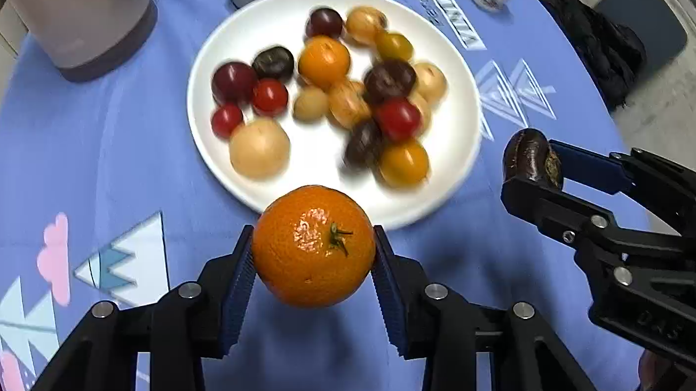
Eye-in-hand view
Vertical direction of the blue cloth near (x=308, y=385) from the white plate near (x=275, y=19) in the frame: down
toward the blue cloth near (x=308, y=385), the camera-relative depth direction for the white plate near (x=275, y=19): closer
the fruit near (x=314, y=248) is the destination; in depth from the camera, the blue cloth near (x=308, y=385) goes closer
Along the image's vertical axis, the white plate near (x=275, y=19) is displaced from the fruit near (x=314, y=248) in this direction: up.
